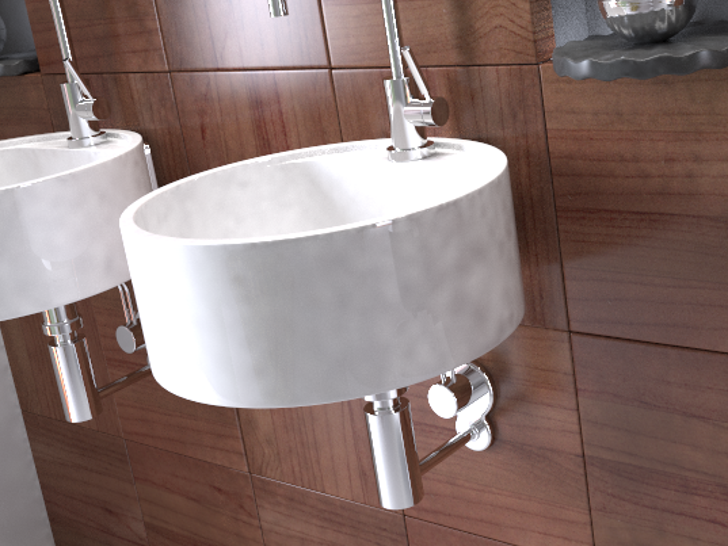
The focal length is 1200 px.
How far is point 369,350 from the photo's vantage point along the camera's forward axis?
1.14m

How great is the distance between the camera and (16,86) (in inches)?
78.6

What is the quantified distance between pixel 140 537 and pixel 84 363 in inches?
19.6

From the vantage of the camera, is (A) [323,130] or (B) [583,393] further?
(A) [323,130]

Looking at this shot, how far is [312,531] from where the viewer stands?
6.10 ft

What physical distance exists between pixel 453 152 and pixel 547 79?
0.49ft

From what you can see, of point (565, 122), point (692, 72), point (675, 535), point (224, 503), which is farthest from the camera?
point (224, 503)

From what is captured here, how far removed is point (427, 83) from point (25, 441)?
1292 mm

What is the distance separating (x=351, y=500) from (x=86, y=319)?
603 millimetres

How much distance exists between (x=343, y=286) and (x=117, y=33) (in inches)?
32.6

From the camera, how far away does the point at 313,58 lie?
1.53 metres

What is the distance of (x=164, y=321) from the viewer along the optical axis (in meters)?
1.20

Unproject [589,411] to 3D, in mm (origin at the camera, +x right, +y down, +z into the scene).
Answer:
(268, 165, 1420)

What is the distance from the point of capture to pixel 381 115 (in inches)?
58.5

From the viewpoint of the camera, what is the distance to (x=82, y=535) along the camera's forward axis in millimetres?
2341

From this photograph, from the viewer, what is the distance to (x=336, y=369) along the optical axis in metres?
1.14

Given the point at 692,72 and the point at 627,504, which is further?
the point at 627,504

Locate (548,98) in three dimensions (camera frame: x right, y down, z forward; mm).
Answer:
(204, -194, 1312)

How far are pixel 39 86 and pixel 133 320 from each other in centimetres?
40

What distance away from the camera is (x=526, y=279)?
55.8 inches

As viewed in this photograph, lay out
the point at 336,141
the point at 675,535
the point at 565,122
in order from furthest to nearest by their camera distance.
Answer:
the point at 336,141 → the point at 675,535 → the point at 565,122

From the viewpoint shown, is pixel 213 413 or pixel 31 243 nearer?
pixel 31 243

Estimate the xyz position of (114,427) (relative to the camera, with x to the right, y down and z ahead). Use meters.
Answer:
(-0.43, 0.27, 2.14)
